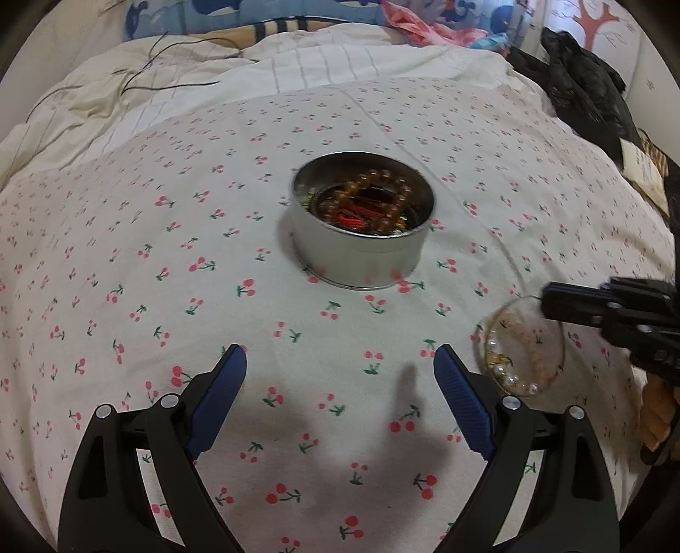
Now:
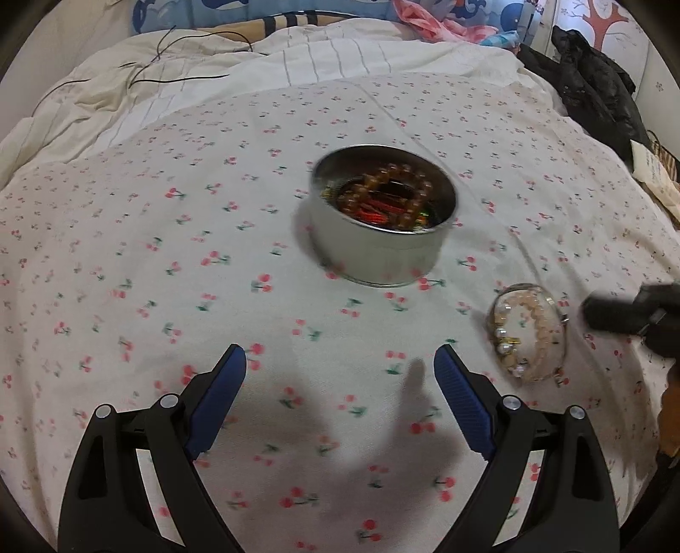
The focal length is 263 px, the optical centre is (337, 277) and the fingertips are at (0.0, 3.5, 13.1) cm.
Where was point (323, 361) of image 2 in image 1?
[304, 361]
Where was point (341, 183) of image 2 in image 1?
[323, 190]
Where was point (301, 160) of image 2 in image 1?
[286, 167]
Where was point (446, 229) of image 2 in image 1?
[426, 233]
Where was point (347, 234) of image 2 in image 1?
[327, 239]
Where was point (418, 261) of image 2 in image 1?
[398, 264]
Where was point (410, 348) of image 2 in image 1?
[389, 348]
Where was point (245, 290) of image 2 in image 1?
[231, 295]
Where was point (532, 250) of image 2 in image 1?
[514, 251]
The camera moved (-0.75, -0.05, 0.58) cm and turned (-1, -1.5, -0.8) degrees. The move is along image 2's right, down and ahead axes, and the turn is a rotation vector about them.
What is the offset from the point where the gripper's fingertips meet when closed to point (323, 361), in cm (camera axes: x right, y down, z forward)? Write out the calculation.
Same point in image 1: (304, 361)
Lens distortion: small
Without the rotation = (304, 361) rotated by (1, 1.5, 0.8) degrees = (310, 355)
Parallax in x = 310 - 323 = -13 px
Pixels from centre = 310 - 337 = -27 px
Depth = (focal length × move right - pixels from centre × move ahead) / parallax = (263 × (-0.75) - (-27) × 0.58) / (-13) = (-197.25 - (-15.66)) / (-13) = -181.59 / (-13) = 14.0 cm
Right of the camera ≈ -0.8 cm
Down from the camera ≈ 4.6 cm
From the fingertips = (right, down, depth) - fingertips = (-0.8, 4.6, 14.0) - (0.0, 3.5, 13.1) = (-0.8, 1.1, 0.9) cm
Is that point where the fingertips would close? maybe
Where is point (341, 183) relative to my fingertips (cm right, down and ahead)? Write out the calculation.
Same point in image 1: (323, 190)
Lens distortion: too large to triangulate
Depth ≈ 17.7 cm
Right of the camera ≈ 0.3 cm
Down from the camera ≈ -6.6 cm
From the fingertips = (right, down, depth) - fingertips = (0.3, -6.6, 17.7) - (0.0, 3.5, 13.1) = (0.3, -10.1, 4.6) cm
Is that point where the fingertips would close? no
